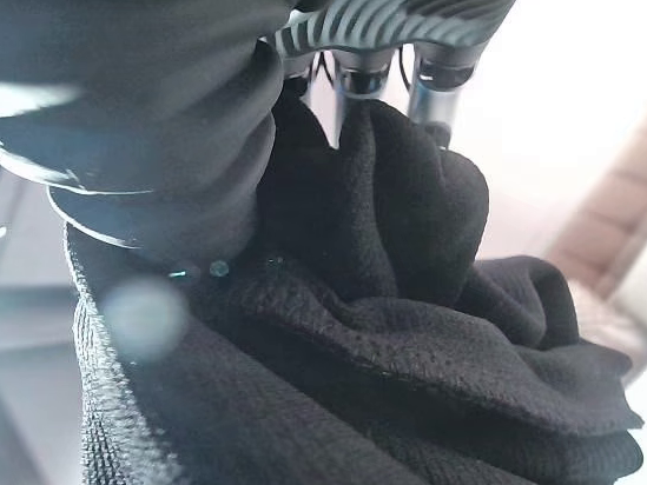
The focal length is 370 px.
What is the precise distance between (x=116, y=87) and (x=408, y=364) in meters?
0.06

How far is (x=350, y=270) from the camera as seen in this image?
7.1cm

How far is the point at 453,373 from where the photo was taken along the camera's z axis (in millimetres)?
64

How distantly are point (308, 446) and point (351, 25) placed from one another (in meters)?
0.08

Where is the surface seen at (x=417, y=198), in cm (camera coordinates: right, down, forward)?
(2.0, -0.9, 8.2)

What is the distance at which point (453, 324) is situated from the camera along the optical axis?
76 millimetres

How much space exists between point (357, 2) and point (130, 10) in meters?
0.05

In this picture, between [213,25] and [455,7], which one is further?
[455,7]

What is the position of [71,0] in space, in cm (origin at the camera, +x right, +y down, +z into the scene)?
(-2.4, -2.3, 3.5)

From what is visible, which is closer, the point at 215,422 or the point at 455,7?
the point at 215,422

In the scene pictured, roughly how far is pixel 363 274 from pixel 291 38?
5.1 cm

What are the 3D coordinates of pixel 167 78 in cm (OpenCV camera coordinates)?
(-2.0, -2.1, 4.8)

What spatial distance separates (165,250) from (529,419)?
72 mm

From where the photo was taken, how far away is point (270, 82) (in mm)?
65

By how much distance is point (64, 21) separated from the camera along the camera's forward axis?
0.119 ft

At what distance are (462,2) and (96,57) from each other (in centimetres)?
6.2

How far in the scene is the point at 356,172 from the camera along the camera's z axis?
0.258ft

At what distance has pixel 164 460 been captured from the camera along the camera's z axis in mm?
40

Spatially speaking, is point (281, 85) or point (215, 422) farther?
point (281, 85)

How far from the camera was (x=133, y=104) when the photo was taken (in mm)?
48

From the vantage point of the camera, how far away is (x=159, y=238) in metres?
0.06
